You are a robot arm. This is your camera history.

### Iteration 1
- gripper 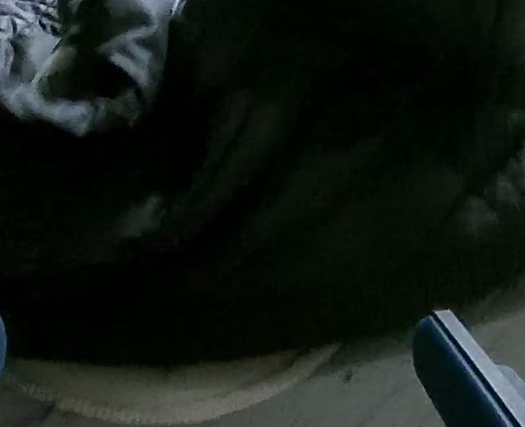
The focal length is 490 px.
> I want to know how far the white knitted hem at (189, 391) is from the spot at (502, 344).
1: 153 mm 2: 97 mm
1

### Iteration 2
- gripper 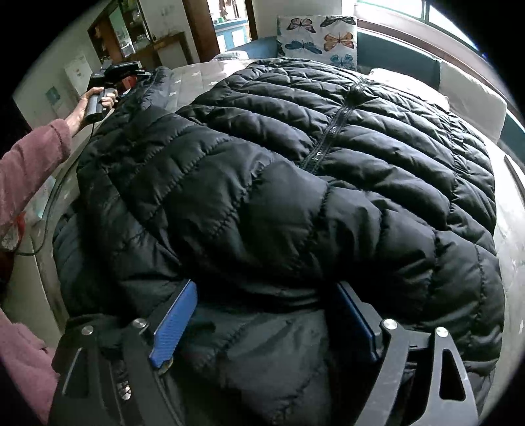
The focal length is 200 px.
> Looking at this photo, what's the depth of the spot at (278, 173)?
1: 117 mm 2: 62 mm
1
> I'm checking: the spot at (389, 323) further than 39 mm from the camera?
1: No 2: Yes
2
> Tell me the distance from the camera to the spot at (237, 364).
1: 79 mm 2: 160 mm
1
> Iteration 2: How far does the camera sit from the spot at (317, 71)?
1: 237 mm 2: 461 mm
1
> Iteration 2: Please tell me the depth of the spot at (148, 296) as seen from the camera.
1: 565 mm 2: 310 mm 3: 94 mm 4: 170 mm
3

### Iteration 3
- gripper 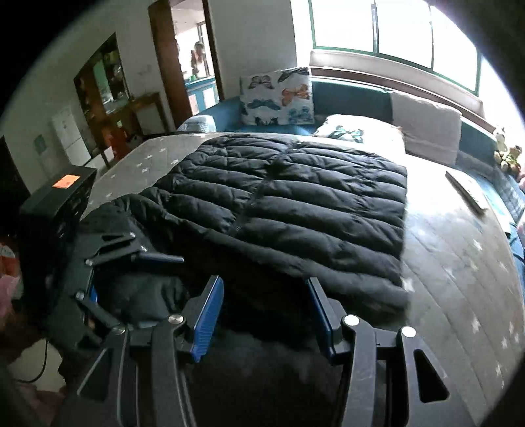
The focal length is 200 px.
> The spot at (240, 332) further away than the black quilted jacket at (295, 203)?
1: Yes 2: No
2
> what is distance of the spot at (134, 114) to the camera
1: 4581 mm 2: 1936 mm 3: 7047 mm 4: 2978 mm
2
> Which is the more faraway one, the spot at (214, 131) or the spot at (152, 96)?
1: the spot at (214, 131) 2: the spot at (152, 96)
2
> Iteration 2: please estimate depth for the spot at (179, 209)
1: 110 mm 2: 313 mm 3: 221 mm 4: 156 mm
1
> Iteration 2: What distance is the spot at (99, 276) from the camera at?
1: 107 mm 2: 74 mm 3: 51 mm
1
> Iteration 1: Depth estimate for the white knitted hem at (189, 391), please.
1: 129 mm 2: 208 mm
2
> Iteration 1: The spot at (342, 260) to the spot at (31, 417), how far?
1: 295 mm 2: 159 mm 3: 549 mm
2
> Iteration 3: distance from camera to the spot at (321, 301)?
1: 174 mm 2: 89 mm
2
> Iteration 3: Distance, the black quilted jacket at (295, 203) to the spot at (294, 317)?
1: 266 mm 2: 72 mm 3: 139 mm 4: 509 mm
3
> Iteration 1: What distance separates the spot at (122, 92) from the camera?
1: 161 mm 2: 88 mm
1
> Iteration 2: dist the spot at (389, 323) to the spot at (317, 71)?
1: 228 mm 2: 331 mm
2
